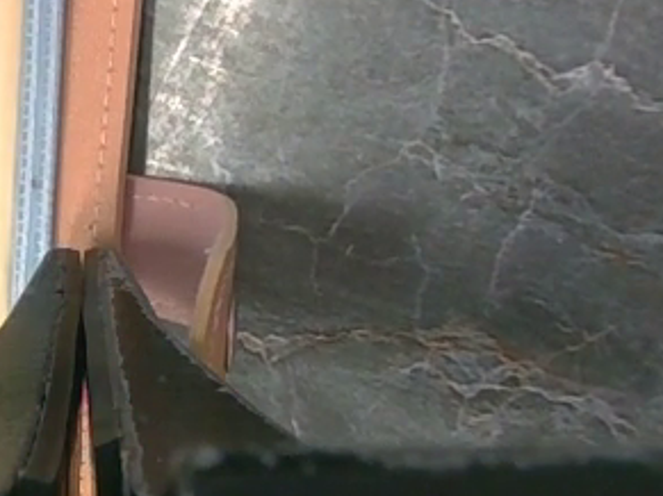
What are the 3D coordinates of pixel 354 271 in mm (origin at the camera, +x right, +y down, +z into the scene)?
(3, 3, 145)

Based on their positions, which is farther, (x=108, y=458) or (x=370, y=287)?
(x=370, y=287)

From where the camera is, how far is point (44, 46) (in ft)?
0.460

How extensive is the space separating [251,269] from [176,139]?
2.2cm

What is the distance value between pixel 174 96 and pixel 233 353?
0.131 feet

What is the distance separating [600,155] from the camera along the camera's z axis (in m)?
0.133

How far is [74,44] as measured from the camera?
0.467 ft

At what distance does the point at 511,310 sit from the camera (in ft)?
0.462

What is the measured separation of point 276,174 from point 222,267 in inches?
0.63

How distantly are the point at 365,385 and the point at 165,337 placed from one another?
0.050 meters

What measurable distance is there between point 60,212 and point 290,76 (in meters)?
0.041

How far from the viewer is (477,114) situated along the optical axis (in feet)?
0.445

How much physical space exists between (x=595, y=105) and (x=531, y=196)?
0.045 feet

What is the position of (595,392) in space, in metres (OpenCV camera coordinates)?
(0.033, 0.018, 0.141)

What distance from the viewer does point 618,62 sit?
0.130m

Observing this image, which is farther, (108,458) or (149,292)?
(149,292)

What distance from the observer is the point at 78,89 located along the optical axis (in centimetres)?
14.4

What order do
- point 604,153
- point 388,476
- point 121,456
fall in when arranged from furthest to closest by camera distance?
point 604,153 > point 121,456 > point 388,476

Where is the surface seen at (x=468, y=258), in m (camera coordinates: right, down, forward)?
(0.017, 0.001, 0.140)

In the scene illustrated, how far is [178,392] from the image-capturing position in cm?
9.0

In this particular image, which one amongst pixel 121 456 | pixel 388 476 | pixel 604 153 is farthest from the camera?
pixel 604 153

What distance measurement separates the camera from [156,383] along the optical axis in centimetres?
9.1
